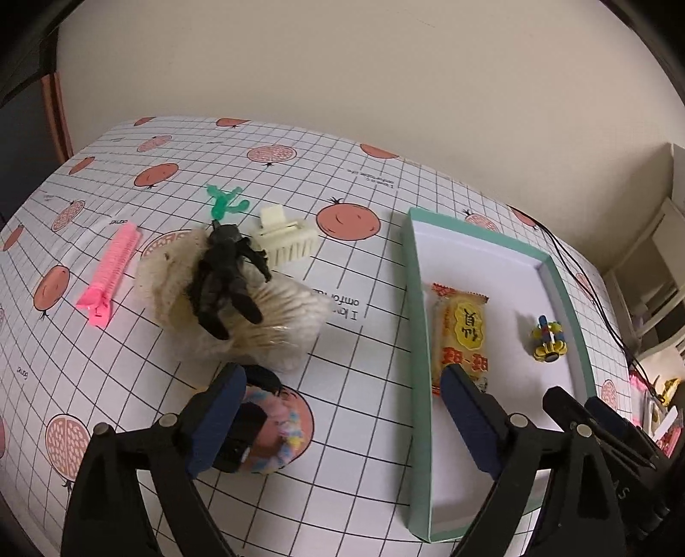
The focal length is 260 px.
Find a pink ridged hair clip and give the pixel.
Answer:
[111,268]

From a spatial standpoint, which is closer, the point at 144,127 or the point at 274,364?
the point at 274,364

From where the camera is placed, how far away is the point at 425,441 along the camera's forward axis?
141 mm

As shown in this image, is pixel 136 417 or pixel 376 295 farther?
pixel 376 295

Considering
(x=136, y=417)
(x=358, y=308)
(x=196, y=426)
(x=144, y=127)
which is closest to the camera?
(x=196, y=426)

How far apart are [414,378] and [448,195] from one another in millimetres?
297

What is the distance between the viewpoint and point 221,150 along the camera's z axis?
331mm

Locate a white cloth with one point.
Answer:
(351, 266)

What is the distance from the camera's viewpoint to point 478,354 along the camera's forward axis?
0.581ft

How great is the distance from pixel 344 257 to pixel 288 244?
61 mm

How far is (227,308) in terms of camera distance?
14.5cm

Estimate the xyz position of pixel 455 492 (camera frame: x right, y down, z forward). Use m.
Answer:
(0.083, 0.145, 0.138)

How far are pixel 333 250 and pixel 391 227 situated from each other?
79mm

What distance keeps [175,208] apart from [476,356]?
333 mm

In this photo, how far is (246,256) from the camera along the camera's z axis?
0.532ft

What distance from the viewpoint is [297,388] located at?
6.71 inches

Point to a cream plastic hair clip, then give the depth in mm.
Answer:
(287, 240), 204 mm

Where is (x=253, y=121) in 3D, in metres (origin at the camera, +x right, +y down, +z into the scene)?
(-0.167, -0.329, 0.403)

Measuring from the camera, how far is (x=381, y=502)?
13.3cm

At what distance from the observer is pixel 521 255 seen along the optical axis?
29.1 cm
